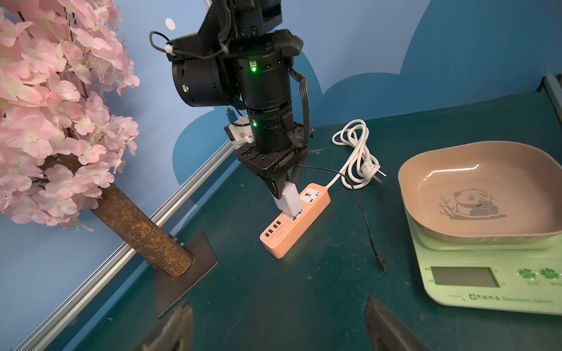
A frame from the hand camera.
Is the closest approach of the TCP's axis to the white charger block at [289, 204] within 5 centimetres?
=> Nope
Distance from the end of the fingers to the scale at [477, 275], please. Measure in cm. Leave out the unit.
=> 24.6
